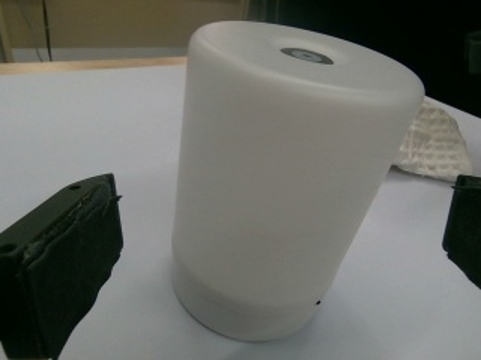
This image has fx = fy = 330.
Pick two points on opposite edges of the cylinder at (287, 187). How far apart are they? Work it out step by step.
True size ≈ 7.5 cm
Opposite edges: (182, 135), (359, 223)
Size in pixels = √((359 − 182)² + (223 − 135)²) = 198 px
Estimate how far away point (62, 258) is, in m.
0.067
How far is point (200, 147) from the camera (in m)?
0.113
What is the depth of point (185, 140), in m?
0.123
